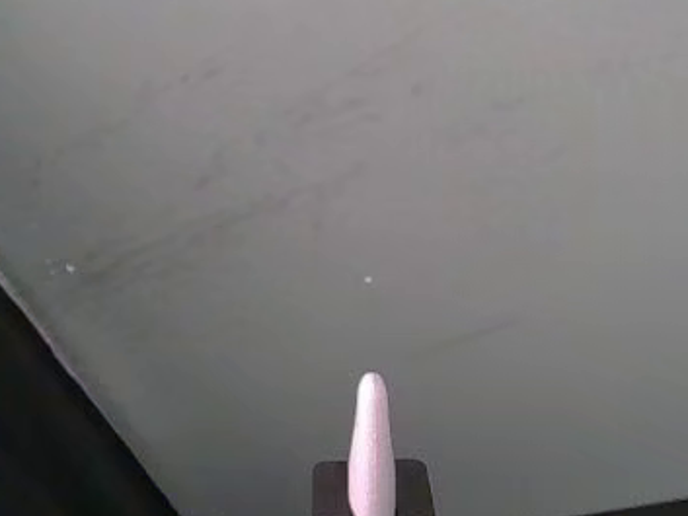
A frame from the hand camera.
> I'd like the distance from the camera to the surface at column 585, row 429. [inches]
29.0 in from the camera.
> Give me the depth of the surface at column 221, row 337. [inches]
Roughly 32.6 in.
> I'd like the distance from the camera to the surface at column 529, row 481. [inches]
I'd estimate 31.0 in.
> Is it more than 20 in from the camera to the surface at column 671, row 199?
Yep
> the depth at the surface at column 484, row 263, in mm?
About 683 mm.
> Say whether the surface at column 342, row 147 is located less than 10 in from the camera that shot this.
Nope
